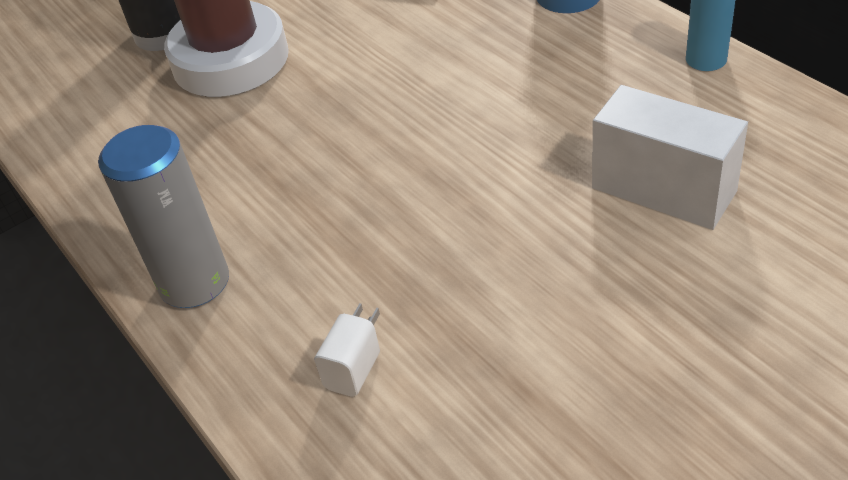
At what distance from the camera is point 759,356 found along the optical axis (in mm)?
632

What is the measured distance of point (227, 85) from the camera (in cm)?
87.1

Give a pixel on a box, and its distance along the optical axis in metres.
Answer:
(667, 155), 0.685 metres

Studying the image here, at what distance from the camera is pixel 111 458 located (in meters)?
1.363

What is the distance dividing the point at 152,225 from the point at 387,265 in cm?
17.1

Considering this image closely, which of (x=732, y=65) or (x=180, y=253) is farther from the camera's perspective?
(x=732, y=65)

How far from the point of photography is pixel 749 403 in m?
0.609

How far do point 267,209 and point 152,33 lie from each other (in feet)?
0.873

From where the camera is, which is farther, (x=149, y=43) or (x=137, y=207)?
(x=149, y=43)

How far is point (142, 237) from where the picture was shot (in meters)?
0.660

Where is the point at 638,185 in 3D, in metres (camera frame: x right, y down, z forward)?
(0.156, -0.040, 0.721)

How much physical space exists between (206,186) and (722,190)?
40.2 cm

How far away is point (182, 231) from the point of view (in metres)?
0.661

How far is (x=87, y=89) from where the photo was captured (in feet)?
3.006

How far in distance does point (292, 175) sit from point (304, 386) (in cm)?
21.1

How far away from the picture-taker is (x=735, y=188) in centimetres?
72.4

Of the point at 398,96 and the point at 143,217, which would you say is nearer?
the point at 143,217

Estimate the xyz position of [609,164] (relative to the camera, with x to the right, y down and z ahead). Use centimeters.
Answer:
(13.6, -5.5, 72.4)
